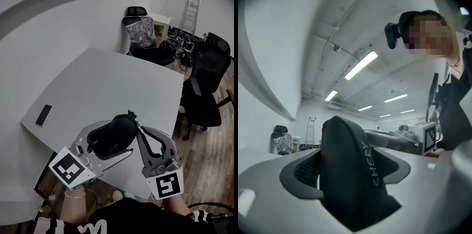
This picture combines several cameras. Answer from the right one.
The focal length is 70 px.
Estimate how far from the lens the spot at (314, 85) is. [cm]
Depth: 298.7 centimetres.
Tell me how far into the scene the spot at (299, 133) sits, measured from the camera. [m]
About 3.408 metres.
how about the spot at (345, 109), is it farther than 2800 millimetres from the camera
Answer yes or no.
Yes.
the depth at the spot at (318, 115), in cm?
Somewhere near 431.7 centimetres.
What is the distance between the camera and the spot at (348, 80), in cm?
Roughly 287.0 centimetres from the viewpoint.
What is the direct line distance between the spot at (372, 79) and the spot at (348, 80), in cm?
Close to 109.9 centimetres.
